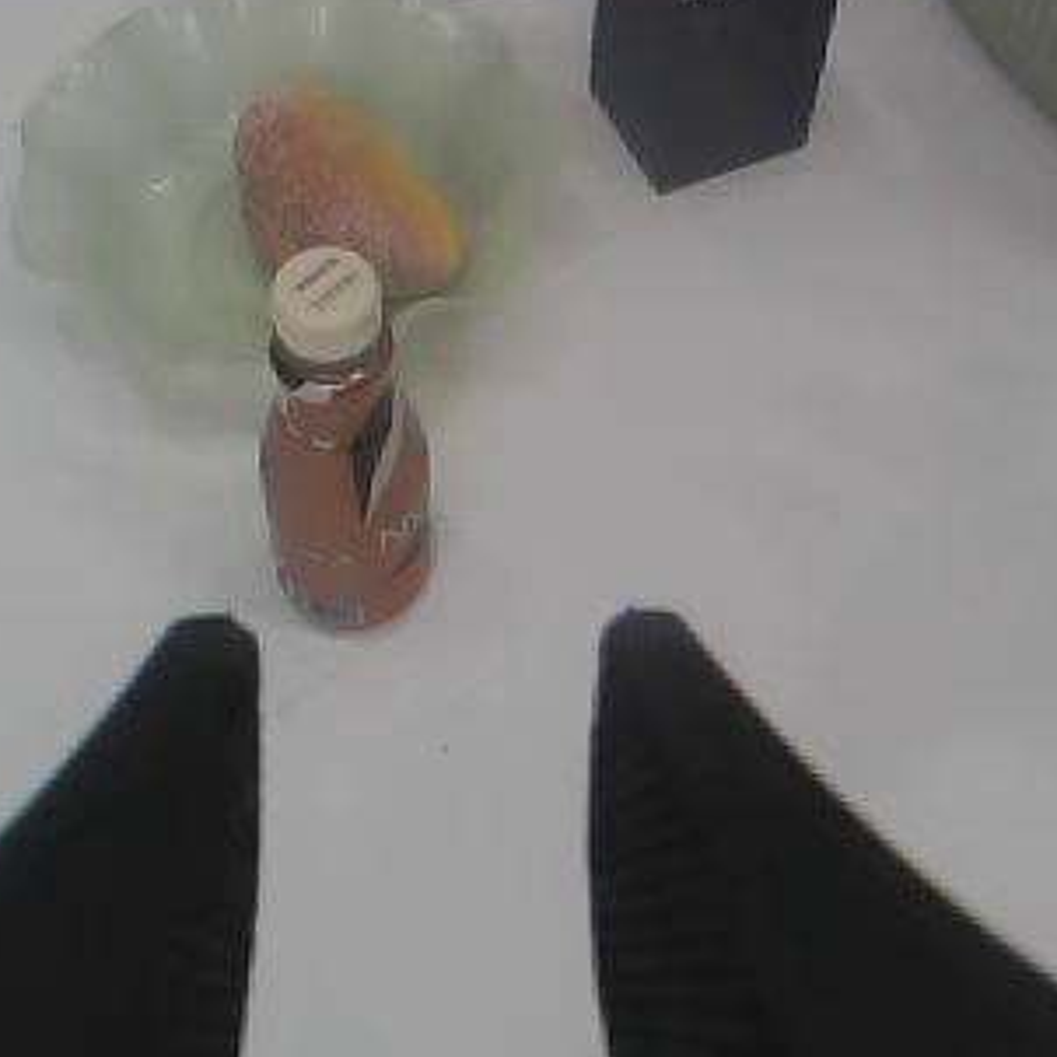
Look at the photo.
Across, is the bottle bigger than 10 centimeters? Write 1 for yes and 0 for no. Answer: 0
How far from the camera would you say the bottle is? Measure in cm. Tell me briefly. Answer: 53.9 centimeters from the camera.
